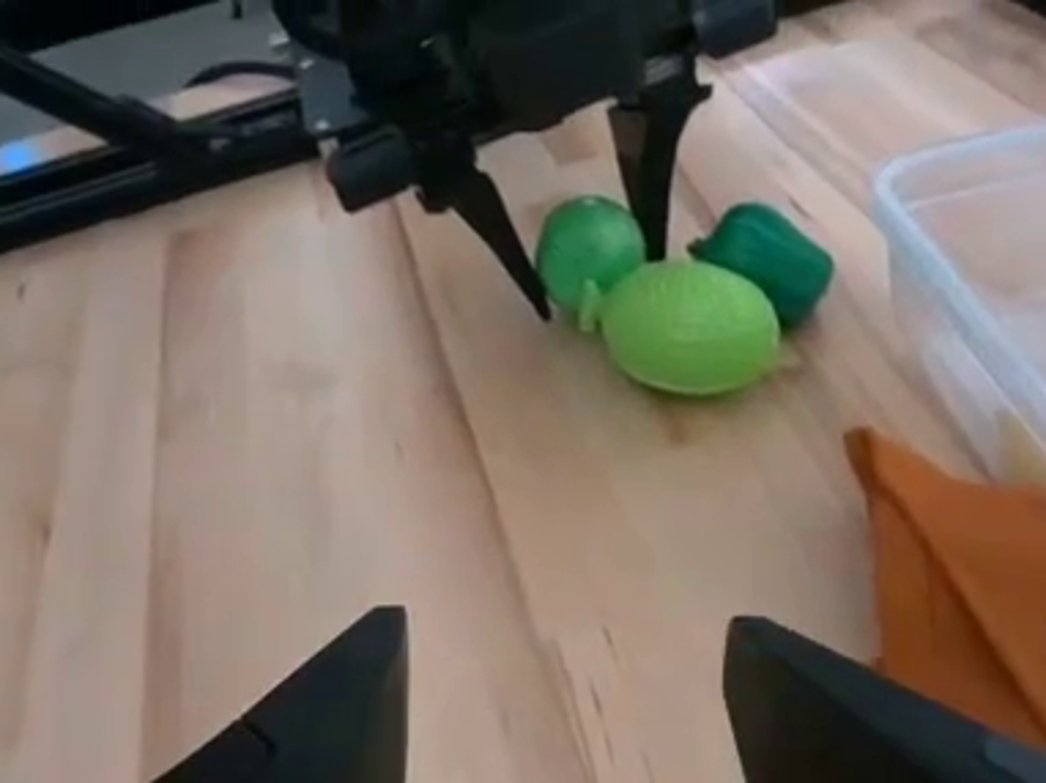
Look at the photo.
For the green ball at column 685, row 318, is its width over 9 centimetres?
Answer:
no
